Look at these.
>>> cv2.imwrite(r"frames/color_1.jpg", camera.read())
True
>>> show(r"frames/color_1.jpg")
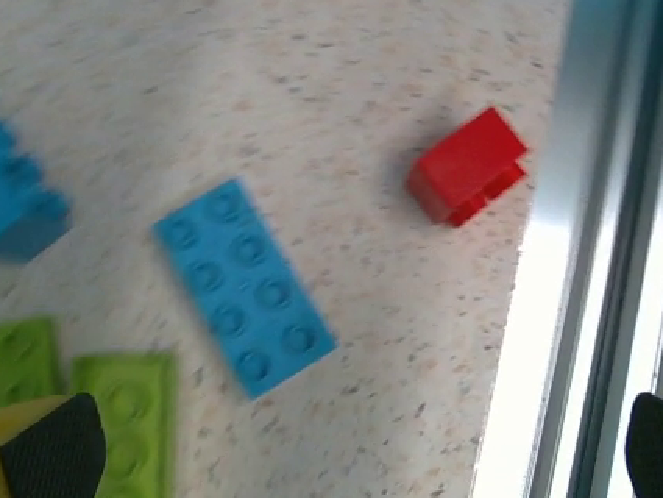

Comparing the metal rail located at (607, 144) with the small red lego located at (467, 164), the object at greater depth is the metal rail.
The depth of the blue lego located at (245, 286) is 7.7 inches.
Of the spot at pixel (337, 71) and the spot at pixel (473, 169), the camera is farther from the spot at pixel (337, 71).
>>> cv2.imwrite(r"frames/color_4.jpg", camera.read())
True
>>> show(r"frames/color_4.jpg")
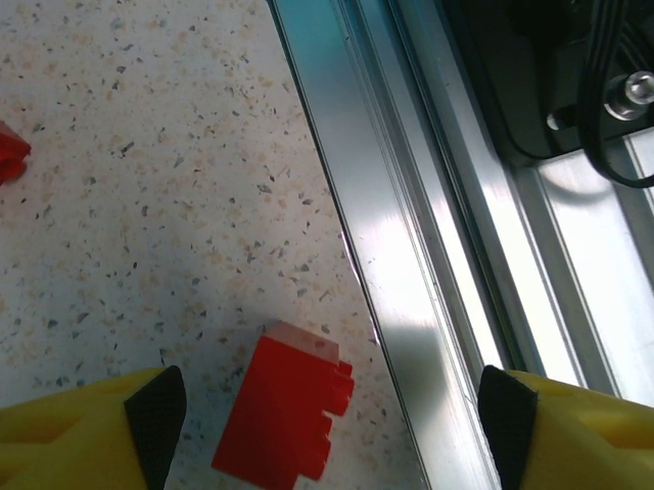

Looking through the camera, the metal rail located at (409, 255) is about 4.9 inches away.
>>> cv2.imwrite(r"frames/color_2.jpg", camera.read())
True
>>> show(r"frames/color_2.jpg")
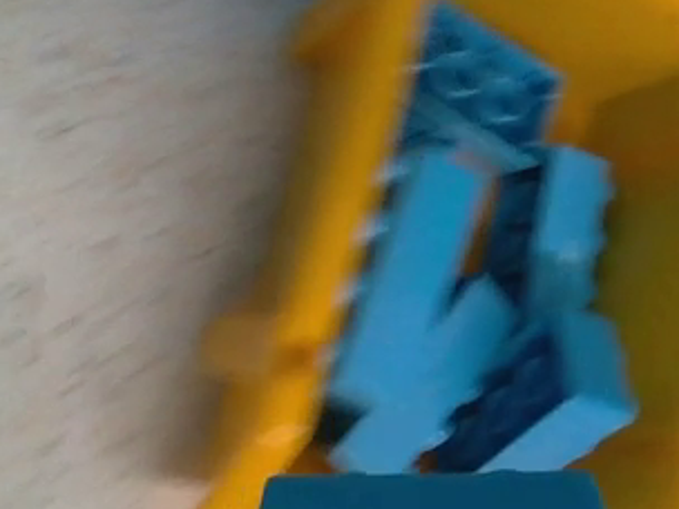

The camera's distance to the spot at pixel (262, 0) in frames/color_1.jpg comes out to 8.8 inches.
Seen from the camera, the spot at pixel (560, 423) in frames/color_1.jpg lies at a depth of 8.0 inches.
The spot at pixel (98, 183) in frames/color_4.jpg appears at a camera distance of 5.0 inches.
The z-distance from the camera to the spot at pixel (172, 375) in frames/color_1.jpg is 8.0 inches.
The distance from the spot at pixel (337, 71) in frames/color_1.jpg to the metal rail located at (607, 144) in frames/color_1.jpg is 4.1 inches.
